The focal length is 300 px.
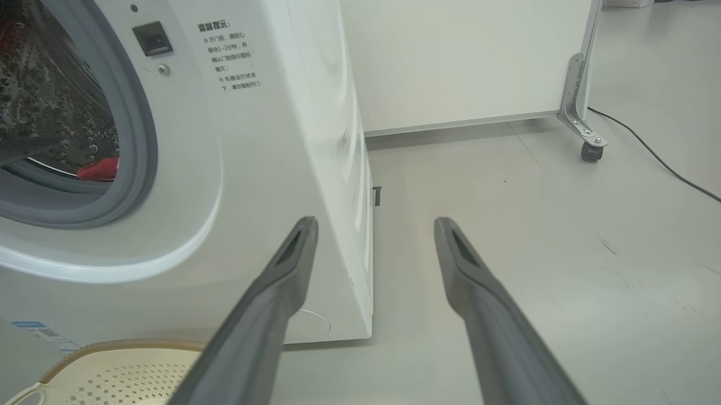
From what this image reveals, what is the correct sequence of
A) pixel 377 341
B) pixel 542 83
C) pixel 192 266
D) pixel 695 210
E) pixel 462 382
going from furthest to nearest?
pixel 542 83
pixel 695 210
pixel 377 341
pixel 462 382
pixel 192 266

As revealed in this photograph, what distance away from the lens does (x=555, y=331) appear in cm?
44.4

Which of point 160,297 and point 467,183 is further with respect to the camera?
point 467,183

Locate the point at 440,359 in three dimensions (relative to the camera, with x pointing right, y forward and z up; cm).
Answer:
(12.2, 44.0, -24.1)

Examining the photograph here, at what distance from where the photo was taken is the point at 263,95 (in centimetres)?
22.8

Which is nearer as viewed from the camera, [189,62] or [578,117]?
[189,62]

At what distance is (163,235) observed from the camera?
1.108 ft

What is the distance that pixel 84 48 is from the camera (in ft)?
0.715

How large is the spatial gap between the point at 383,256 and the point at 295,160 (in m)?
0.406

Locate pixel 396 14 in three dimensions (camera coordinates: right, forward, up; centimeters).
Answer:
(8.1, 70.3, 43.0)

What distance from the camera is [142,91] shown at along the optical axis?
0.243 meters

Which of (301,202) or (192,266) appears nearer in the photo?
(301,202)

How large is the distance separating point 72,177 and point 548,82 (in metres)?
0.995

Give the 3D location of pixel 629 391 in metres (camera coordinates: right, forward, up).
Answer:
(0.358, 0.363, -0.252)

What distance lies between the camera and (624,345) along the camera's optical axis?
409 mm

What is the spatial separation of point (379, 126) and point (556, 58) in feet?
1.558

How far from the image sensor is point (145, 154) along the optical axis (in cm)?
27.3

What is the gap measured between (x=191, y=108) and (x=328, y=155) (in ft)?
0.426

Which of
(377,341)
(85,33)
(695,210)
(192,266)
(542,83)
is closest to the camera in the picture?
(85,33)

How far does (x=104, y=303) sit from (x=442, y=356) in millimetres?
488

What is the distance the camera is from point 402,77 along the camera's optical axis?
795mm

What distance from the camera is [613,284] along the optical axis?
19.27 inches

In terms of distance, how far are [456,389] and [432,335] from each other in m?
0.087
